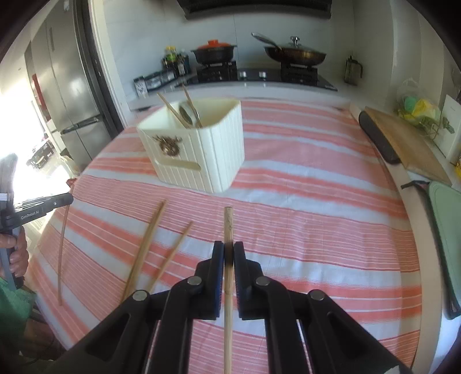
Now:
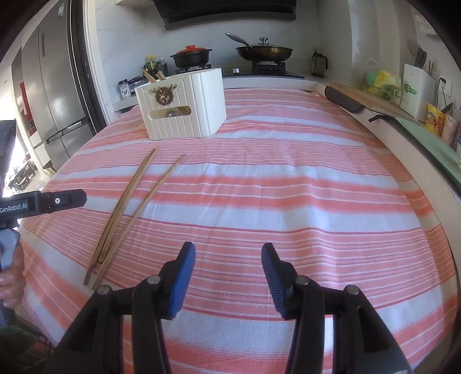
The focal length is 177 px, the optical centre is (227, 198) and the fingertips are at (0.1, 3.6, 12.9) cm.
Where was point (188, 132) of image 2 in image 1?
[198, 186]
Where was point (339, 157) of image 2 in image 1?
[354, 245]
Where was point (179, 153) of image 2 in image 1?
[188, 217]
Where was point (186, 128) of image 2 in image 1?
[196, 182]
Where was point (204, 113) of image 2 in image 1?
[216, 170]
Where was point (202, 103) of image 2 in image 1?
[213, 161]
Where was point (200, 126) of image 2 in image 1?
[211, 183]
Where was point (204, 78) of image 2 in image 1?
[215, 131]
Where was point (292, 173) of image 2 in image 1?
[296, 274]
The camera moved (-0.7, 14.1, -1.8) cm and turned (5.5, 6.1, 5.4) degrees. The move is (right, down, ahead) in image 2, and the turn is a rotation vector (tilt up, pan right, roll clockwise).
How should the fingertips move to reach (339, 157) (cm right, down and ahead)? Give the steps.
In image 1: (354, 245)
Lens distortion: too large to triangulate
Depth by eye ≈ 23.9 cm
Right of the camera ≈ 18.1 cm
Down from the camera ≈ -6.7 cm
Offset = (right, down, depth) - fingertips = (18.1, -6.7, 23.9) - (0.1, 3.6, 12.9) = (18.0, -10.3, 11.0) cm
Would closing now pinch that exact spot? no
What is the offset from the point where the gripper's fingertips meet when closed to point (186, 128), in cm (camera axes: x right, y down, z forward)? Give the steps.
In image 1: (196, 182)
Lens distortion: too large to triangulate
Depth by eye ≈ 31.2 cm
Right of the camera ≈ -7.8 cm
Down from the camera ≈ -13.5 cm
Offset = (right, down, depth) - fingertips = (-7.8, -13.5, 31.2) - (0.1, 3.6, 12.9) = (-7.9, -17.1, 18.3) cm
Would closing now pinch that exact spot? no
